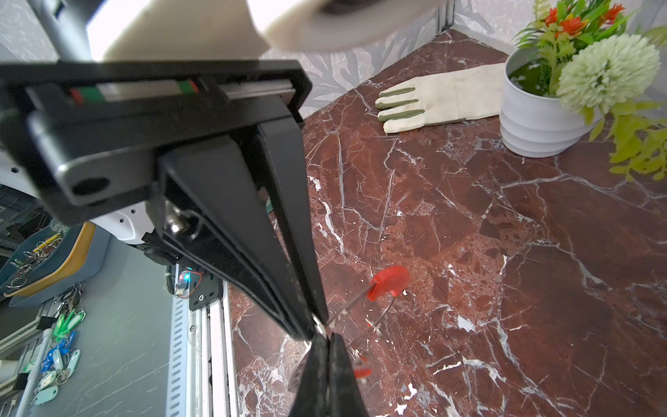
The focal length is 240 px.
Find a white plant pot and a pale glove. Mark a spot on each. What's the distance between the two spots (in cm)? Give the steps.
White plant pot: at (540, 129), depth ≈ 31.3 cm
Pale glove: at (457, 96), depth ≈ 46.8 cm
Offset across the image ≈ 11.4 cm
Depth offset = 46.8 − 31.3 = 15.5 cm
Straight-line distance = √(offset across the image² + depth offset²) = √(11.4² + 15.5²) = 19.2 cm
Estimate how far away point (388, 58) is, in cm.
67.5
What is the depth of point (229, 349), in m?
0.393
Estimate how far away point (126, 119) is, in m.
0.060
